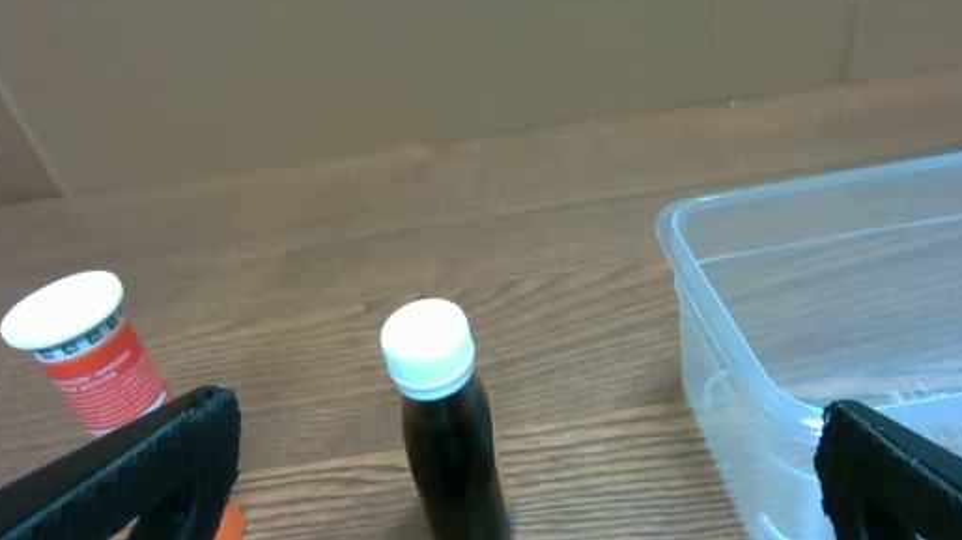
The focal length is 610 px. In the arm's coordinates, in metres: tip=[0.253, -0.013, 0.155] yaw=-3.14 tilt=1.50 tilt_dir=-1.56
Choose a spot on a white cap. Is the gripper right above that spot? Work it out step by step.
White cap: at (62, 309)
Where the gripper would land: below the image
Error right in the image: about -0.157 m
Error up in the image: about 0.088 m
Image right, in the arm's axes = (cos(yaw), sin(yaw)) = (cos(-3.14), sin(-3.14)) = (-1.000, -0.002)
Image up, in the arm's axes = (-sin(yaw), cos(yaw)) = (0.002, -1.000)
Move = error right * image right + error up * image up = -0.157 * (-1.000, -0.002) + 0.088 * (0.002, -1.000) = (0.157, -0.088) m
Target = tip + move = (0.253, -0.013) + (0.157, -0.088) = (0.410, -0.101) m
Distance to move = sqrt(0.157^2 + (-0.088)^2) = 0.180 m
Lined up (within 0.02 m)? 0.180 >= 0.02, so no
